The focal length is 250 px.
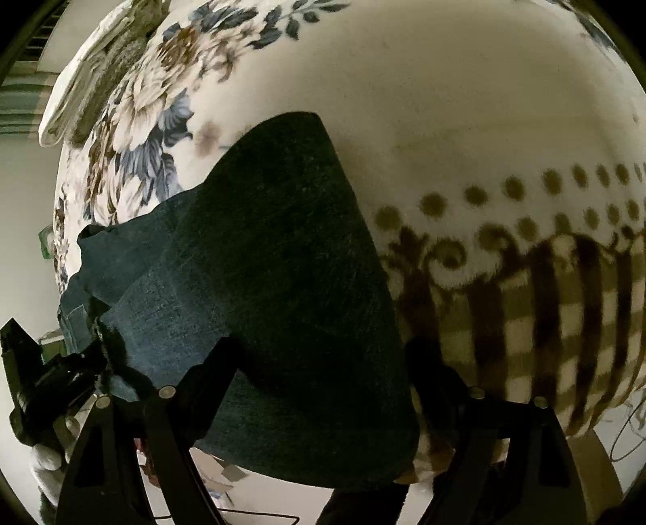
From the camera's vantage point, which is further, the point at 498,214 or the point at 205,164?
the point at 205,164

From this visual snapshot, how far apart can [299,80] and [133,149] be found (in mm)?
193

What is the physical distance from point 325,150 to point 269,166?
0.97 inches

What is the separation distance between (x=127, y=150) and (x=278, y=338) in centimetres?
25.8

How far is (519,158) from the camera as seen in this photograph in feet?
0.234

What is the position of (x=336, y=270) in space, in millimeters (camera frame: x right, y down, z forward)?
(6, -1, 92)

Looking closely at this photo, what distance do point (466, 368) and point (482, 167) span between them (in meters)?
0.085

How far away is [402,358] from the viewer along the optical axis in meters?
0.092

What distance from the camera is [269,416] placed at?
0.118m

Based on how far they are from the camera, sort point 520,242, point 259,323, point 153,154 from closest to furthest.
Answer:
point 520,242 < point 259,323 < point 153,154

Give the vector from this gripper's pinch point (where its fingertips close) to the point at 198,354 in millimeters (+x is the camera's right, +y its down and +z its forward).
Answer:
(-76, 14, 6)

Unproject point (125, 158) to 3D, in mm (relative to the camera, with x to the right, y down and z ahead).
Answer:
(-209, -124, 183)

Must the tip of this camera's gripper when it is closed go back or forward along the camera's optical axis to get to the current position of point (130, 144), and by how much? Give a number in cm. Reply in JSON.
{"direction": "forward", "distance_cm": 5.0}

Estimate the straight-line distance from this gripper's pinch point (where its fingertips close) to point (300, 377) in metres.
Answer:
0.028

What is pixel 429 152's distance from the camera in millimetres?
87

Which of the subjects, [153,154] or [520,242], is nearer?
[520,242]

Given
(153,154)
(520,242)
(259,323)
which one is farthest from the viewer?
(153,154)

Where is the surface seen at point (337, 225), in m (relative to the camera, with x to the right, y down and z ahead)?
(0.006, -0.018, 0.091)

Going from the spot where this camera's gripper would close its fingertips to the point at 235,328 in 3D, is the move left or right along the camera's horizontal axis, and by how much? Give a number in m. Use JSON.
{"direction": "left", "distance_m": 0.043}

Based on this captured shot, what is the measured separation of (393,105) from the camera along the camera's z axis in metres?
0.091

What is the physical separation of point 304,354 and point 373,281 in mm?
43

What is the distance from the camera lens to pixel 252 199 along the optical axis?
0.102m

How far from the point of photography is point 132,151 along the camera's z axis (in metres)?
0.176

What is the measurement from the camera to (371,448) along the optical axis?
97 millimetres

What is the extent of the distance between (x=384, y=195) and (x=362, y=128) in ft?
0.111

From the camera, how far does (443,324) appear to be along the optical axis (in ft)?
0.299

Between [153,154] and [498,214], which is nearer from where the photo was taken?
[498,214]
